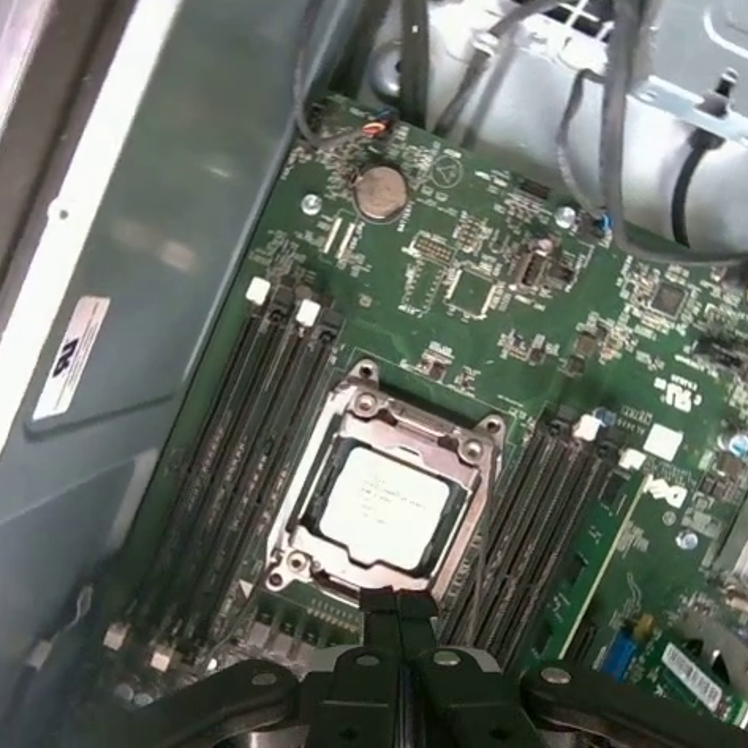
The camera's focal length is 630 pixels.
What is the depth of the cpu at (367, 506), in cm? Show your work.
Physical size ≈ 4.5 cm
Endpoints: (330, 490), (433, 535)
Size in the image = √((433 - 330)² + (535 - 490)²) = 112 px
Distance from the camera = focal length × physical size / size in the image = 630 × 4.5 / 112 = 25.3 cm
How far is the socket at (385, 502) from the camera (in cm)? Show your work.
Physical size ≈ 8.5 cm
Endpoints: (342, 603), (424, 412)
Size in the image = √((424 - 342)² + (603 - 412)²) = 208 px
Distance from the camera = focal length × physical size / size in the image = 630 × 8.5 / 208 = 25.7 cm
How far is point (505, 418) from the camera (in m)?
0.258
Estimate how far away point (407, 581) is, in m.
0.255
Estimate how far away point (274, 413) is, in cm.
25.6
